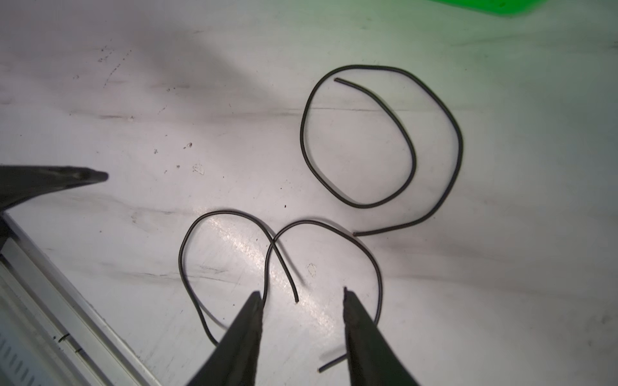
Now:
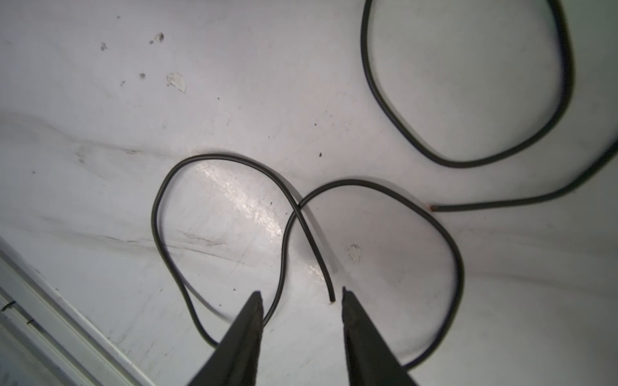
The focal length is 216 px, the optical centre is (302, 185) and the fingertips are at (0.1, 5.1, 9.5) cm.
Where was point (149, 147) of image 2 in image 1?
[180, 209]
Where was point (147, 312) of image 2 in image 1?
[171, 331]
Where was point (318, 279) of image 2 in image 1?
[290, 291]
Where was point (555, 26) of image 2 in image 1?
[399, 130]
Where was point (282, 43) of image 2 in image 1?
[259, 144]
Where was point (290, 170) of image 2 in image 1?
[267, 217]
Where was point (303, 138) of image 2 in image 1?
[274, 196]
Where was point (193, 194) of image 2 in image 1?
[207, 238]
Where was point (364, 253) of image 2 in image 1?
[318, 269]
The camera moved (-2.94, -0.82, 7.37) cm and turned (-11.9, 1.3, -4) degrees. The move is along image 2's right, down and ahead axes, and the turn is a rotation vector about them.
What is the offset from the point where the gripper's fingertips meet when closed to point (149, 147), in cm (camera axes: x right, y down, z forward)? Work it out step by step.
Same point in image 1: (180, 209)
Lens distortion: small
With the camera's turn undone = (180, 209) rotated by (11.9, -1.3, 4) degrees = (173, 155)
Disparity in x = 173 - 149 = 24 px
Pixels from centre = 173 - 302 = -129 px
Depth = (focal length * move right - pixels from centre * move ahead) / disparity = (216 * (-2.94) - (-129) * 7.37) / 24 = (-635.04 - (-950.73)) / 24 = 315.69 / 24 = 13.2 cm
Right of the camera ~ -9.3 cm
Down from the camera ~ -2.1 cm
Offset = (right, down, depth) - fingertips = (-9.3, -2.1, 13.2) - (0.1, 5.1, 9.5) = (-9.4, -7.2, 3.7) cm
Is that point where the fingertips would close? no
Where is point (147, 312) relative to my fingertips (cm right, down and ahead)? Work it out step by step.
Same point in image 1: (171, 331)
Lens distortion: small, but non-square pixels can throw off triangulation
Estimated depth ~ 15.4 cm
Right of the camera ~ -11.0 cm
Down from the camera ~ 8.5 cm
Offset = (right, down, depth) - fingertips = (-11.0, 8.5, 15.4) - (0.1, 5.1, 9.5) = (-11.1, 3.4, 5.9) cm
Is that point where the fingertips would close? no
